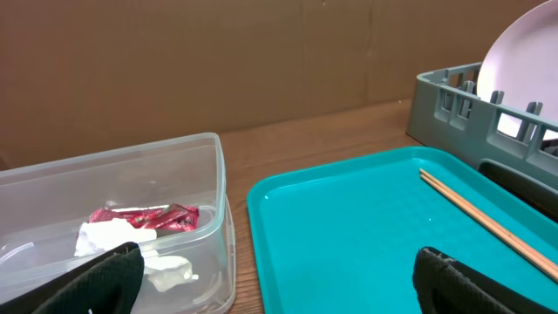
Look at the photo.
Operator: What's farther from the viewpoint: pixel column 404, row 31 or pixel column 391, row 138? Reply in plain English.
Robot: Of pixel column 404, row 31 and pixel column 391, row 138, the one farther from the camera is pixel column 404, row 31.
Operator: Distance between pixel column 518, row 93 and pixel column 342, row 70 please
In centimetres, please. Reply in plain English.
Robot: The distance separating pixel column 518, row 93 and pixel column 342, row 70 is roughly 30.0 centimetres.
Operator: Distance between pixel column 366, row 208 and pixel column 314, row 17 please
In centimetres, please. Reply in plain English.
Robot: The actual distance between pixel column 366, row 208 and pixel column 314, row 17 is close to 37.8 centimetres.
Operator: Could you estimate how far pixel column 366, row 208 is from the camera (centimetres)? Reply in plain English.
Robot: Seen from the camera, pixel column 366, row 208 lies at a depth of 35.4 centimetres.
Operator: Is it the case that pixel column 342, row 70 is closer to the camera than pixel column 518, row 93?
Robot: no
Operator: I need to know: is pixel column 314, row 17 nearer the camera than pixel column 498, row 228 is?
Robot: no
